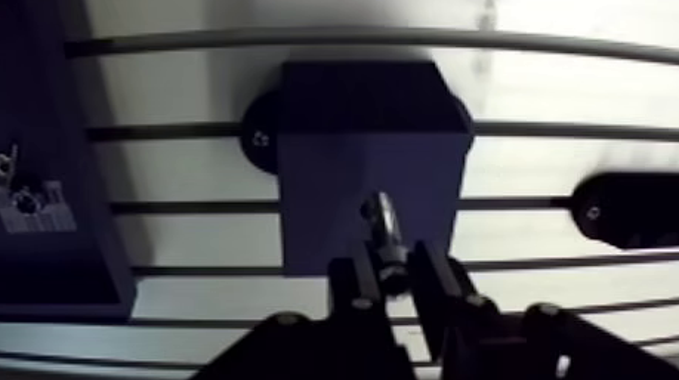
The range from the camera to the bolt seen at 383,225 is 191 mm.
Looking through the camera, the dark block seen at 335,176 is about 222 mm away.
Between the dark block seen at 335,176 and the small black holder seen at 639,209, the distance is 199 mm.
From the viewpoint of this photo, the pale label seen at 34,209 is 288 mm away.
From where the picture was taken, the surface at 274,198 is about 316 mm away.
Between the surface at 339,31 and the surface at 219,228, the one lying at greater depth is the surface at 219,228.
